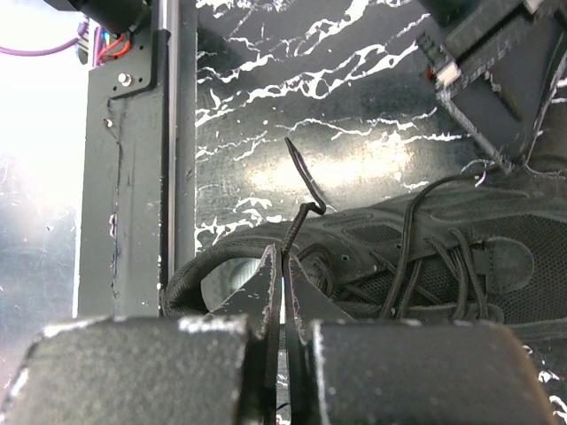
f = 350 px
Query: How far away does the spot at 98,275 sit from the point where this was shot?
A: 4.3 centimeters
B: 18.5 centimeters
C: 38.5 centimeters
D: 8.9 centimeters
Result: C: 38.5 centimeters
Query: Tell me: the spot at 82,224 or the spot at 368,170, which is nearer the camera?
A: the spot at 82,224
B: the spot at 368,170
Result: B: the spot at 368,170
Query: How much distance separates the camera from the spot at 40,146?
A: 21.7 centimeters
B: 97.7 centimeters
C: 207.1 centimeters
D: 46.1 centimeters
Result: D: 46.1 centimeters
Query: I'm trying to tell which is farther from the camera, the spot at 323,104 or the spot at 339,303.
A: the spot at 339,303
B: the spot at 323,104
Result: B: the spot at 323,104
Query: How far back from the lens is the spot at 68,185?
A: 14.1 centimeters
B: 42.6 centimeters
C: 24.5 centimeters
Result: B: 42.6 centimeters
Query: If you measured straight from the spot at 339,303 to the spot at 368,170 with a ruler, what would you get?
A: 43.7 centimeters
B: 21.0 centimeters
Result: B: 21.0 centimeters
